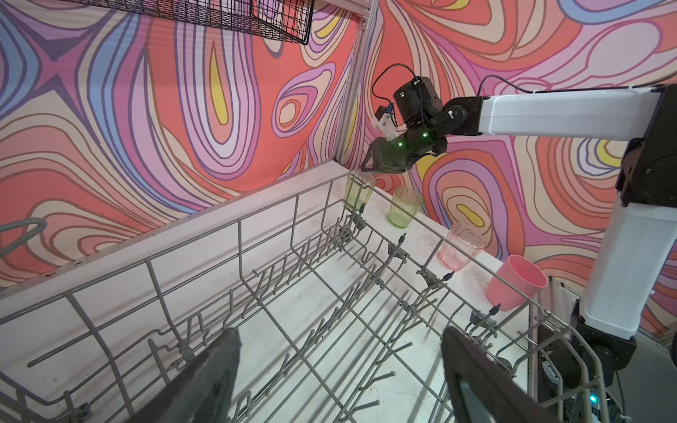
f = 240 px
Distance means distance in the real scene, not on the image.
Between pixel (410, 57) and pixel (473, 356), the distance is 30.6 inches.
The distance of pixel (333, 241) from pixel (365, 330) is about 7.7 inches.
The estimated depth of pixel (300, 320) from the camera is 16.3 inches.
